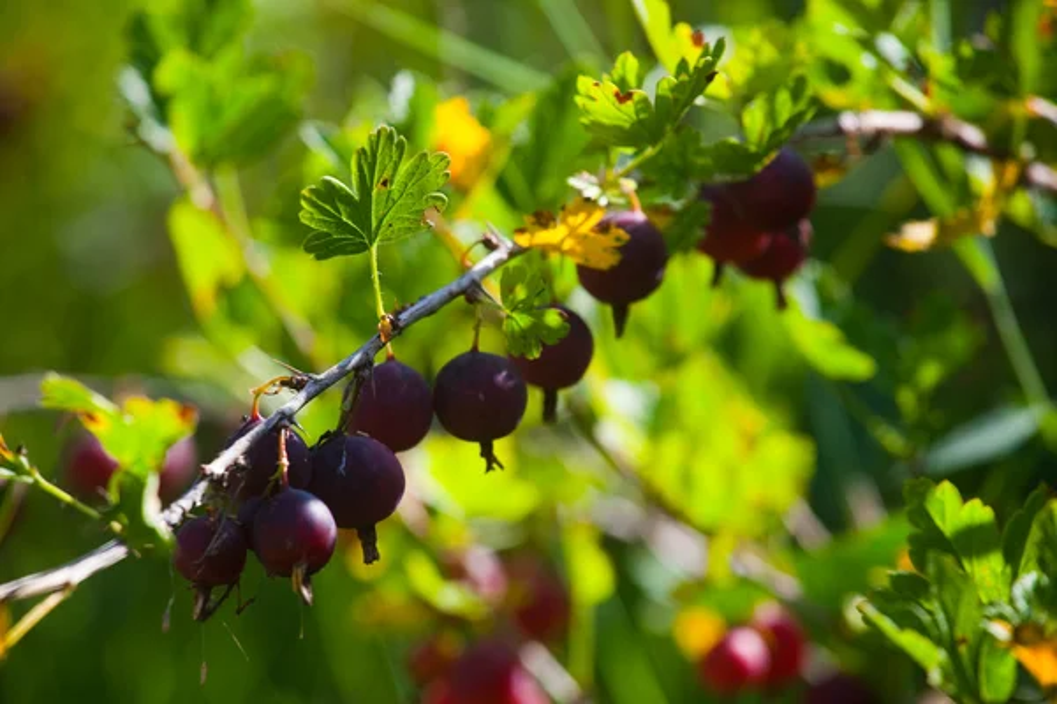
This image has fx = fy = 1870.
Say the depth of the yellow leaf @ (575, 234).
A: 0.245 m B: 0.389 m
A: 0.245 m
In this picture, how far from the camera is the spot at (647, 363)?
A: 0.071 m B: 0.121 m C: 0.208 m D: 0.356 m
D: 0.356 m
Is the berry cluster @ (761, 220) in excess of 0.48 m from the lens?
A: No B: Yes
A: No
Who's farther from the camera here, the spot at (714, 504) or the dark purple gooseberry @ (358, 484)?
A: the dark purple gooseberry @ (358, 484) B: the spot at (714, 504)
B: the spot at (714, 504)
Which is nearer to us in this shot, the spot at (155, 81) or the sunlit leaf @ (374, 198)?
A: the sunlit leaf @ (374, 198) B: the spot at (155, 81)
A: the sunlit leaf @ (374, 198)
